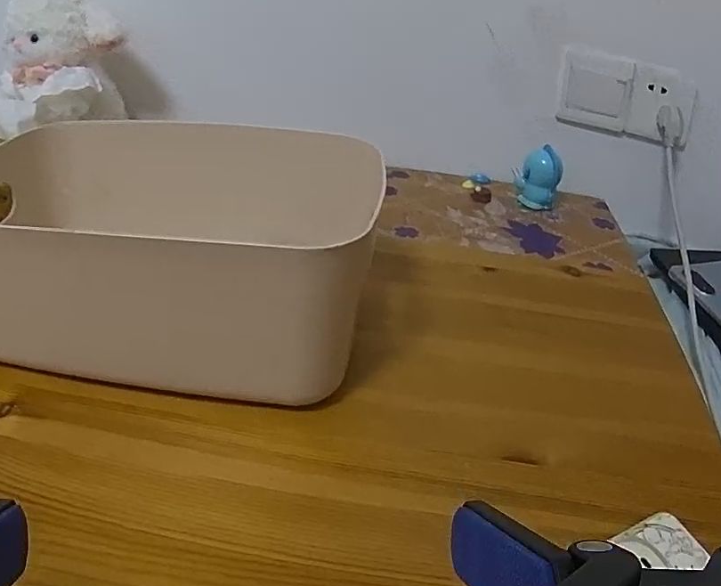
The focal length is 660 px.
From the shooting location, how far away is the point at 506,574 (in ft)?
0.358

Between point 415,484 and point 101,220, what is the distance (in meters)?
0.357

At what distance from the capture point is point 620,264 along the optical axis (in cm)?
63.3

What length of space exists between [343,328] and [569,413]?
0.169 metres

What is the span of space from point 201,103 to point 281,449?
529 millimetres

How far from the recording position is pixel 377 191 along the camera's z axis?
44.8 centimetres

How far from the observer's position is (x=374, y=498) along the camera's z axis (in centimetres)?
35.1

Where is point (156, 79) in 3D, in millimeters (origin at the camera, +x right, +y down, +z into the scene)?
(-239, -263, 758)

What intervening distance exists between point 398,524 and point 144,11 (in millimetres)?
650

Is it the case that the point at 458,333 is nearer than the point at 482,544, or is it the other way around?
the point at 482,544

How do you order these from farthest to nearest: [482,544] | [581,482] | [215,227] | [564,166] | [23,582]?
1. [564,166]
2. [215,227]
3. [581,482]
4. [23,582]
5. [482,544]

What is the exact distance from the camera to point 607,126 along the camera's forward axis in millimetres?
740

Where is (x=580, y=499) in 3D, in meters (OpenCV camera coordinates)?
(0.132, 0.116, 0.363)

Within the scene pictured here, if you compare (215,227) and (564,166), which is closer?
(215,227)

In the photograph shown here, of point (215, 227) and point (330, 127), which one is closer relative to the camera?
point (215, 227)

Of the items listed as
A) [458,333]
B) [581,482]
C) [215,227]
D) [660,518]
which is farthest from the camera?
[215,227]

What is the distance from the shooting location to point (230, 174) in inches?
20.47

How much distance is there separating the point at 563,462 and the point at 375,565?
0.143 metres

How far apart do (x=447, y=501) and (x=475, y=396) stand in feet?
0.315

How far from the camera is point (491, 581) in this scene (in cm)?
11.4

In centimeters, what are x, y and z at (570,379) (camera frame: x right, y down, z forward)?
(15.1, 5.9, 46.1)

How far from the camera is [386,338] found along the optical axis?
0.481m

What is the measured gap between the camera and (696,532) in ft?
1.135
